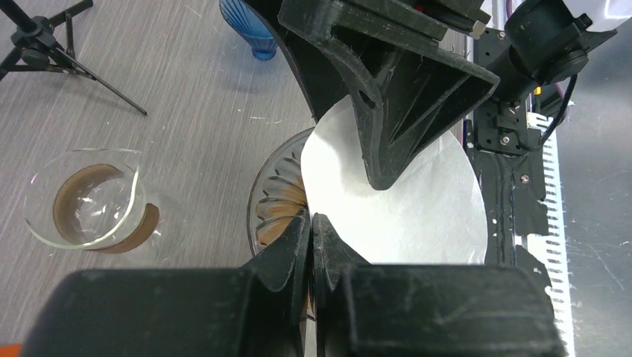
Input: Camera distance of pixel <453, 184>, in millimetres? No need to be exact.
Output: ~181 millimetres
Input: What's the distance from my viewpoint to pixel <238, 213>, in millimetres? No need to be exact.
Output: ~362 millimetres
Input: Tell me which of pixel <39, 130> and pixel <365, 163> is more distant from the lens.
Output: pixel <39, 130>
